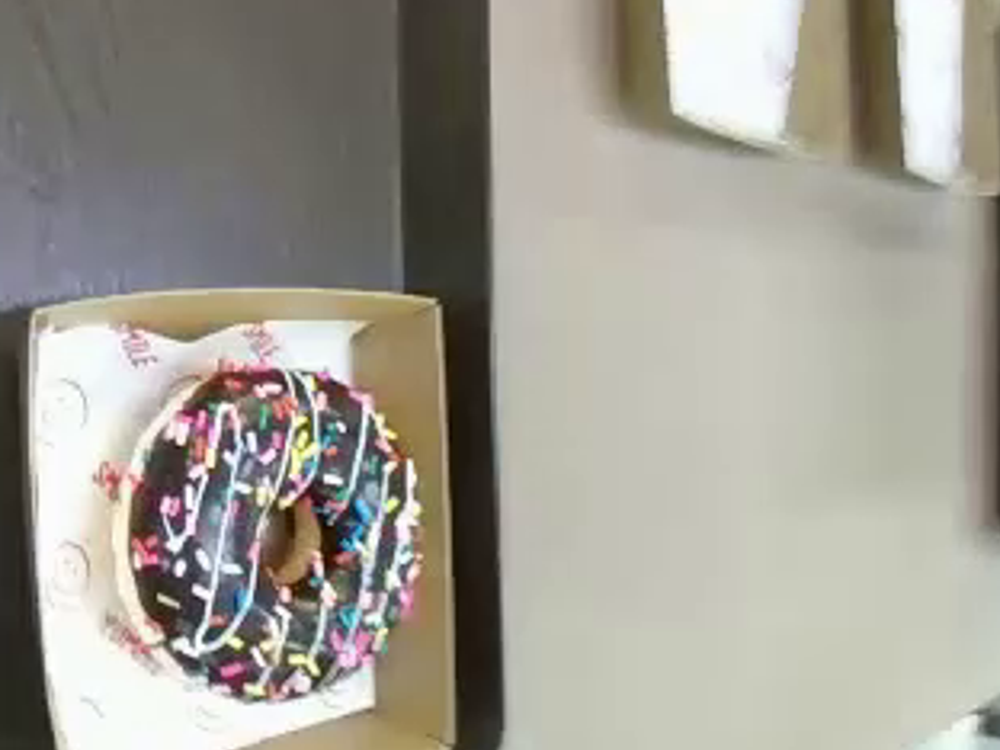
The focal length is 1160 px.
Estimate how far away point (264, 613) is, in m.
0.297
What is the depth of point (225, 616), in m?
0.289
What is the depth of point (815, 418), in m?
0.571
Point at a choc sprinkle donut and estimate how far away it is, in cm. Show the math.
Pixel: (248, 447)
Endpoints: (269, 370), (269, 700)
Size in the image = 700 - 370 = 330 px
True size ≈ 8.9 cm
Depth = focal length · true size / size in the image = 1160 · 8.9 / 330 = 31.3 cm
